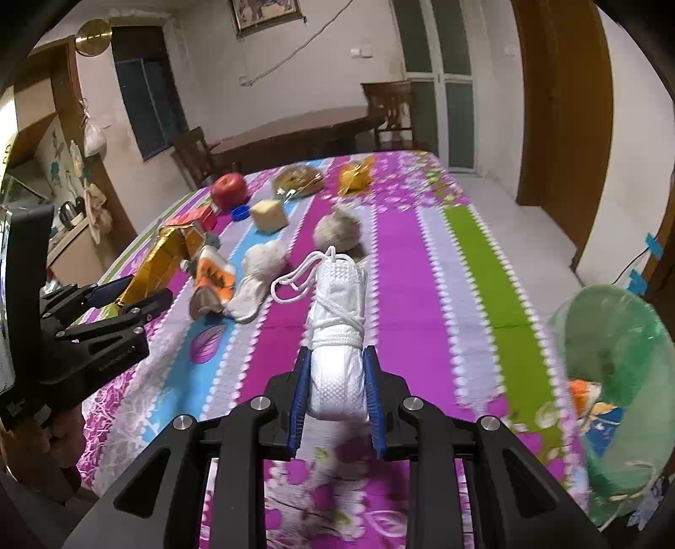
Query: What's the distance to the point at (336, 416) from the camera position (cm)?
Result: 10.1 centimetres
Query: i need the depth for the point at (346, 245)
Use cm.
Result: 28.2 centimetres
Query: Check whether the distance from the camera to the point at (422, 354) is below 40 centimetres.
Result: yep
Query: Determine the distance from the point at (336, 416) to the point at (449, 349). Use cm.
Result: 12.0 centimetres
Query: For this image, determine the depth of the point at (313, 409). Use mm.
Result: 101 millimetres
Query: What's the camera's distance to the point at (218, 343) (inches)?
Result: 8.9 inches
